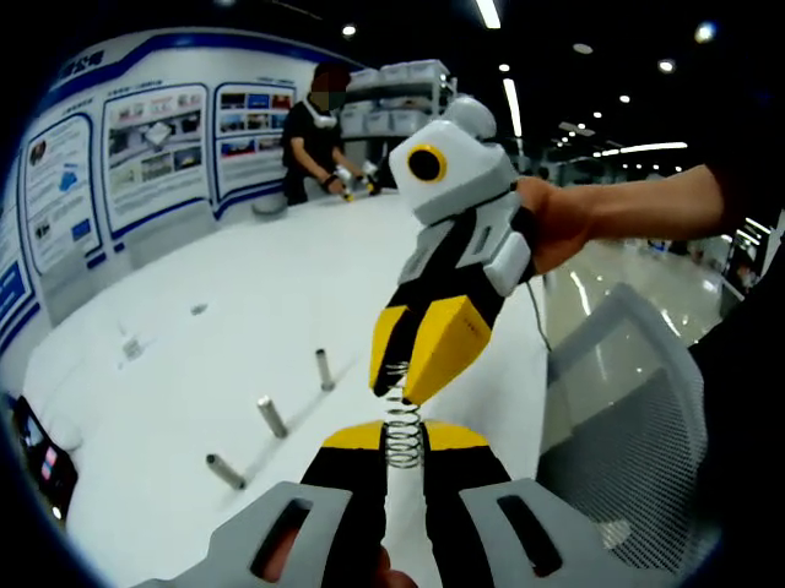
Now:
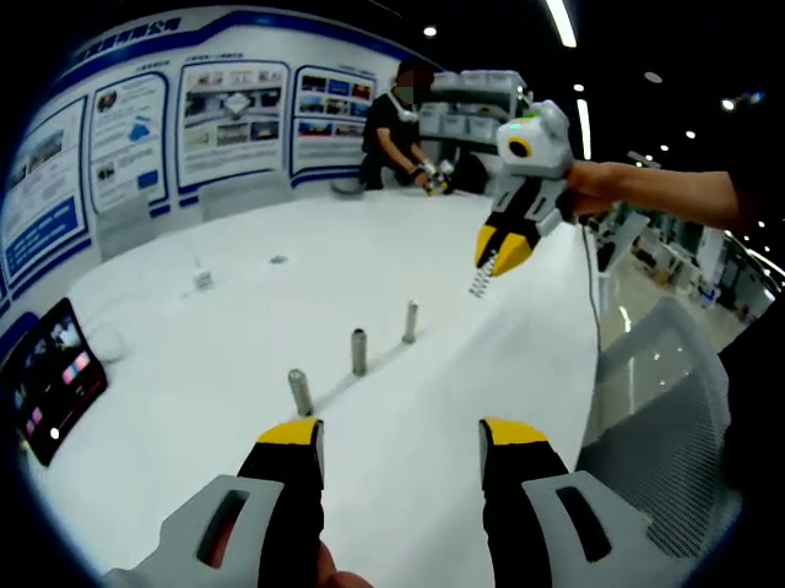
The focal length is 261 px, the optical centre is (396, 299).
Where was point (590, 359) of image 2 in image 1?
[538, 364]
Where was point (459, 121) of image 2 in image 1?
[382, 118]
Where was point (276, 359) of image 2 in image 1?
[205, 429]
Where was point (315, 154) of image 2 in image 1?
[240, 174]
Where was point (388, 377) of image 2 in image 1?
[310, 431]
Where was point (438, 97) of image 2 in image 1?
[360, 96]
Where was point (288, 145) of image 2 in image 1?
[213, 169]
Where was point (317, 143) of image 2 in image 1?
[241, 163]
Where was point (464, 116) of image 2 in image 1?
[387, 112]
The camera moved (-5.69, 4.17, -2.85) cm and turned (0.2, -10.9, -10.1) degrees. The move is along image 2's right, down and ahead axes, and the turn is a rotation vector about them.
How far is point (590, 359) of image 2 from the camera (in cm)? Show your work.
In image 1: (538, 364)
Lens distortion: too large to triangulate
Depth ≈ 31.1 cm
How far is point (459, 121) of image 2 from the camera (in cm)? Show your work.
In image 1: (382, 118)
Lens distortion: too large to triangulate
Depth ≈ 213.4 cm
